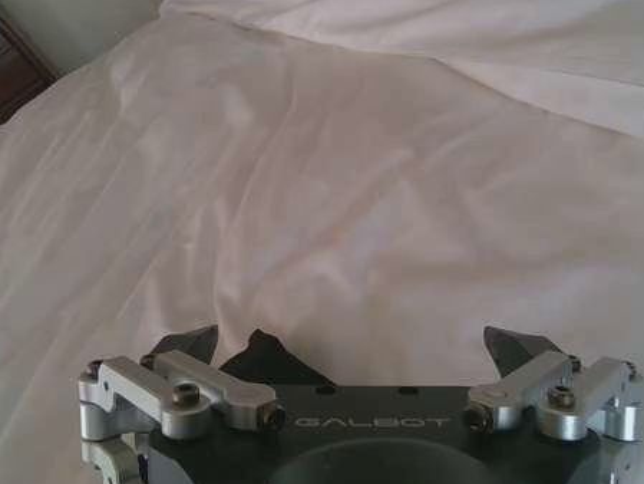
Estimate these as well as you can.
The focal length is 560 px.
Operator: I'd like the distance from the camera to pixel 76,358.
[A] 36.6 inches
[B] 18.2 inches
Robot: B
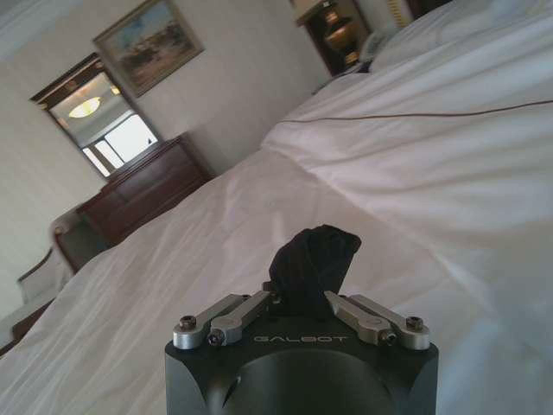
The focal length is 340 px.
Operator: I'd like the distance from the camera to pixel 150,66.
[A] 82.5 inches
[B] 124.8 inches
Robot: B
